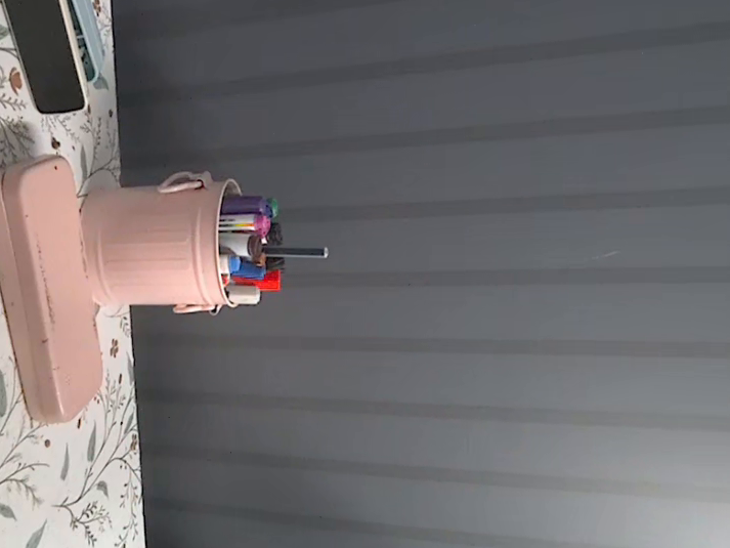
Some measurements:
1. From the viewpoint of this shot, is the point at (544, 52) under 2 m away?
yes
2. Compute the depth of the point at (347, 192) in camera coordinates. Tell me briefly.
Maybe 0.647 m.
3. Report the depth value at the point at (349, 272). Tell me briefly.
It's roughly 0.655 m from the lens.
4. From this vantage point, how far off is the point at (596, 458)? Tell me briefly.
The depth is 0.659 m.
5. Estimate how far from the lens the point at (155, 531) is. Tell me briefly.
Roughly 0.694 m.
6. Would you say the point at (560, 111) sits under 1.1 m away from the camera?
yes
